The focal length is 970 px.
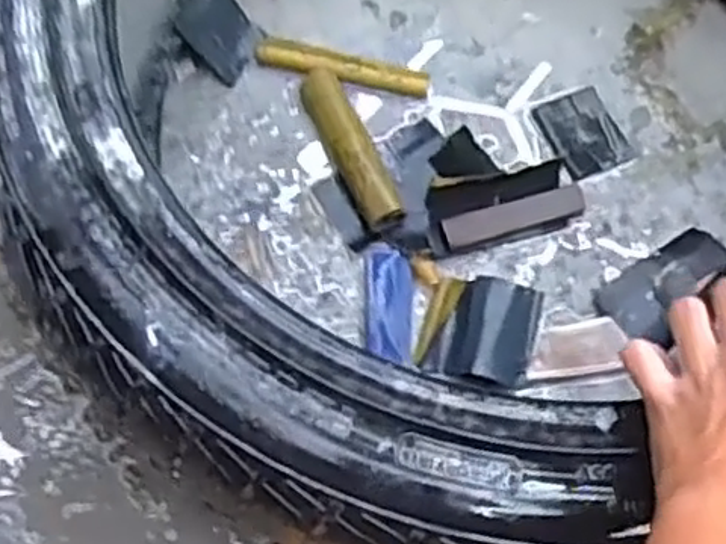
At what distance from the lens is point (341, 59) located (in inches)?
30.61

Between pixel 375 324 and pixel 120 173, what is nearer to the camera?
pixel 120 173

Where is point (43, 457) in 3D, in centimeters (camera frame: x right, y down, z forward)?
(-21.8, 12.6, 67.0)

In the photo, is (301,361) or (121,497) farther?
(121,497)

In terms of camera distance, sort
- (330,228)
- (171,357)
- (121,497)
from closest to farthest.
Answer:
1. (171,357)
2. (121,497)
3. (330,228)

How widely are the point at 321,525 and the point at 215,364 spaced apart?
0.09 metres

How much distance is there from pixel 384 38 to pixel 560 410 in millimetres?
437

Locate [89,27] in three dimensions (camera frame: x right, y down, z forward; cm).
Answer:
(-15.1, -13.5, 52.6)

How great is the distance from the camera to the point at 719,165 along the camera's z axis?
2.554 ft

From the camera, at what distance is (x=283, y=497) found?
17.47 inches

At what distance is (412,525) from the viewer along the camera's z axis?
0.44 metres

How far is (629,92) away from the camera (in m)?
0.80

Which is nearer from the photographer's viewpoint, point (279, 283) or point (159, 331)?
point (159, 331)

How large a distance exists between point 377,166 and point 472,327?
0.14 meters

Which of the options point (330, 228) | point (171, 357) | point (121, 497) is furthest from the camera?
point (330, 228)

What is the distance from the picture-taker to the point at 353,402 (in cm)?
44.7

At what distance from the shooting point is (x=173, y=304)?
0.46 metres

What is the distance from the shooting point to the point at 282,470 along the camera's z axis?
1.446 feet

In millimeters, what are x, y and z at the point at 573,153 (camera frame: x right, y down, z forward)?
(171, -96, 776)

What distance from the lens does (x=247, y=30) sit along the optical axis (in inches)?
31.23

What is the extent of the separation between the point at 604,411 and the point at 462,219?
294 millimetres

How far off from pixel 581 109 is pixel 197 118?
1.037 feet

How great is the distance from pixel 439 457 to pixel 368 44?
45.6 cm
